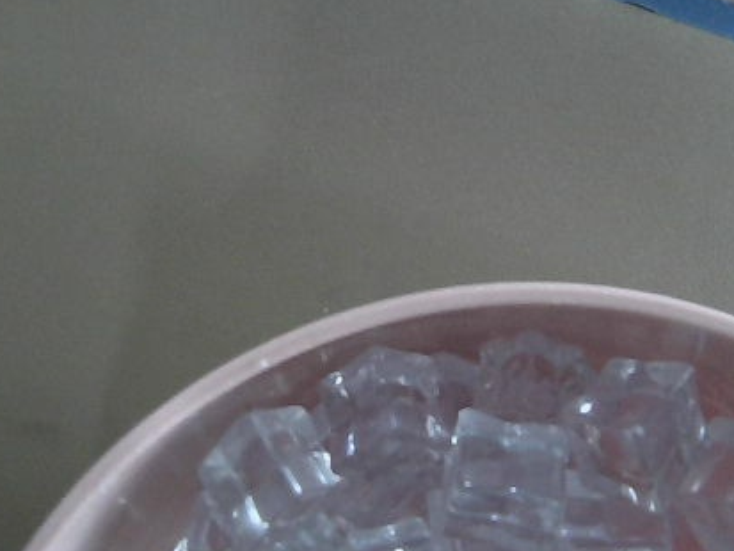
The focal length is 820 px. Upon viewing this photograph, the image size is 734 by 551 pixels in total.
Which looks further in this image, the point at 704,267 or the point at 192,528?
the point at 704,267

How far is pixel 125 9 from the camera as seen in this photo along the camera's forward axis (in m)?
0.231

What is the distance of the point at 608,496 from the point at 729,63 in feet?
0.433

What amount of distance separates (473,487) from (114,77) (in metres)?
0.149

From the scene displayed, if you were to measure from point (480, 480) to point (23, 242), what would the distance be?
0.144 meters

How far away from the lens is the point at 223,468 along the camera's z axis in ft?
0.608

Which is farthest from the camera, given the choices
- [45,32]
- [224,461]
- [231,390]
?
[45,32]

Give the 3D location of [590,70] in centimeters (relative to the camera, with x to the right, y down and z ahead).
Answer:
(6.4, -5.9, 23.3)

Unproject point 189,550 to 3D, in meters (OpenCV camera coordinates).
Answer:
(-0.041, 0.063, 0.191)

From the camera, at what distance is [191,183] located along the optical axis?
23.3 centimetres

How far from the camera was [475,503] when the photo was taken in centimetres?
18.1

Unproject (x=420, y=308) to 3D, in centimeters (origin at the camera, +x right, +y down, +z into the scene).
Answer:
(0.9, 0.5, 13.6)

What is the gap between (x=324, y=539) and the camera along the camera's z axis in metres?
0.182

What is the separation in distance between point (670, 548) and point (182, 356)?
0.136m

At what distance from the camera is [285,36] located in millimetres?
232

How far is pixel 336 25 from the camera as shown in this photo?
9.12 inches

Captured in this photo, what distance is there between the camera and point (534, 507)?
0.590 ft

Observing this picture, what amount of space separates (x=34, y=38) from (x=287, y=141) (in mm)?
77

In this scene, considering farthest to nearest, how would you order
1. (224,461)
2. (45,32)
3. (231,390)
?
(45,32), (224,461), (231,390)

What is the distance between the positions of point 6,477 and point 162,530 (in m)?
0.076

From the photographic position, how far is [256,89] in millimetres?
232

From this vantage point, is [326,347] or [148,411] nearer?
[326,347]
